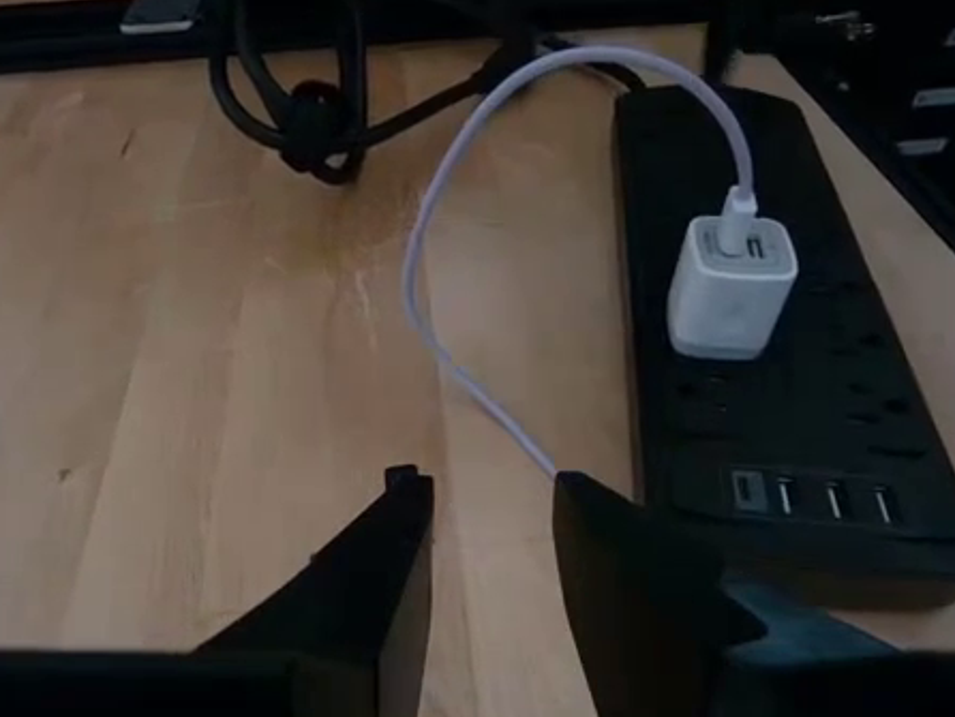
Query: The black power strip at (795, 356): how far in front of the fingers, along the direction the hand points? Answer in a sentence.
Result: The black power strip at (795, 356) lies ahead of the gripper tips, along the gripper axis, by 0.148m.
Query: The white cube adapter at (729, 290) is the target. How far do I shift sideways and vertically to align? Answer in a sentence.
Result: Aligning the claw with the white cube adapter at (729, 290) in the gripper frame takes 0.093m to the right and 0.004m up.
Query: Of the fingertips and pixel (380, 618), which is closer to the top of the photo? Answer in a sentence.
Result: The fingertips are closer to the top edge than pixel (380, 618).
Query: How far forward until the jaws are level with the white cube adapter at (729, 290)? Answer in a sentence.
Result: To be level with the white cube adapter at (729, 290), the gripper must still advance 0.135m.
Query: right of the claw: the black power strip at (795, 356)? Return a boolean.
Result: True
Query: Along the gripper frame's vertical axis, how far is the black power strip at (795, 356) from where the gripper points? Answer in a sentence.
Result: The gripper's vertical error to the black power strip at (795, 356), expressed in its own frame, is 0.024m down.
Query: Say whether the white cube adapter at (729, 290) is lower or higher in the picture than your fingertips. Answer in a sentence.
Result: The white cube adapter at (729, 290) is higher in the picture.
